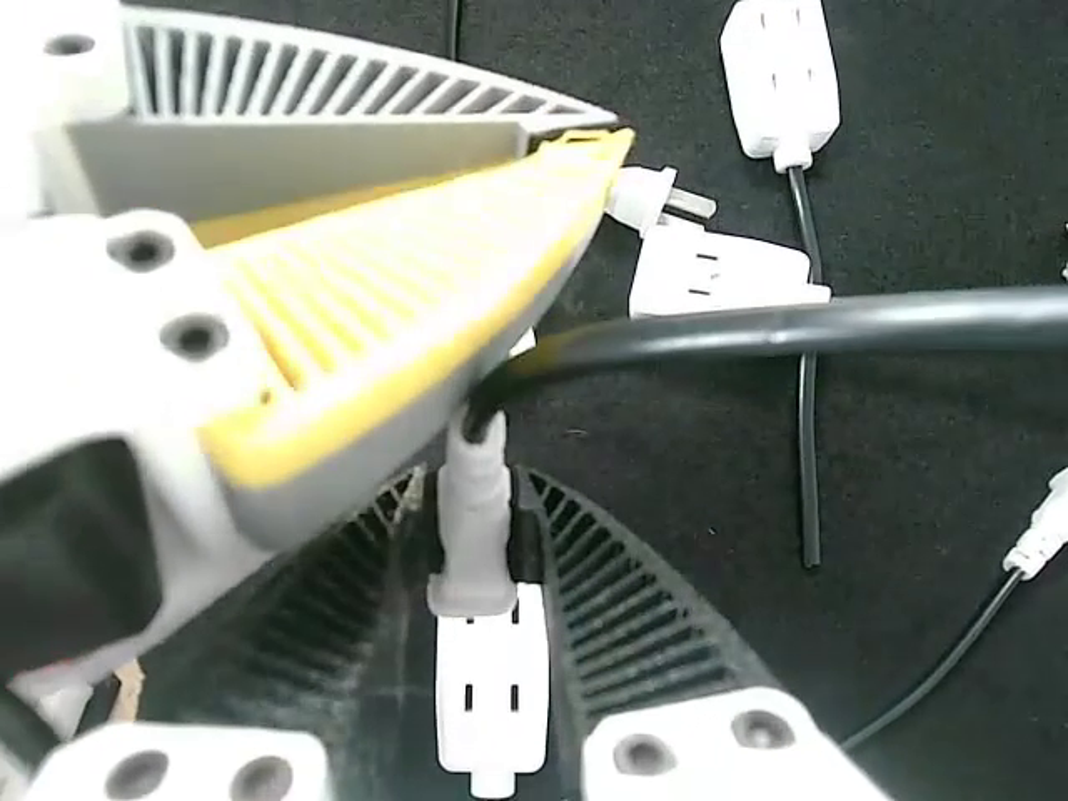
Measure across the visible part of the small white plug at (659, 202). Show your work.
True span ≈ 1.9 cm
Endpoints: (640, 233), (674, 180)
Apparent span = √((674 − 640)² + (233 − 180)²) = 63 px
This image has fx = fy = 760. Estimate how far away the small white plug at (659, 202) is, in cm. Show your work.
Depth = focal length × true span ÷ apparent span = 760 × 1.9 ÷ 63 = 22.9 cm
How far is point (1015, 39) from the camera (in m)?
0.28
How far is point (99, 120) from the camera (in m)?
0.09
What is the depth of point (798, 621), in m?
0.22
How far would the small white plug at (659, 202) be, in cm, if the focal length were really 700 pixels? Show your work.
Depth = focal length × true span ÷ apparent span = 700 × 1.9 ÷ 63 = 21.1 cm
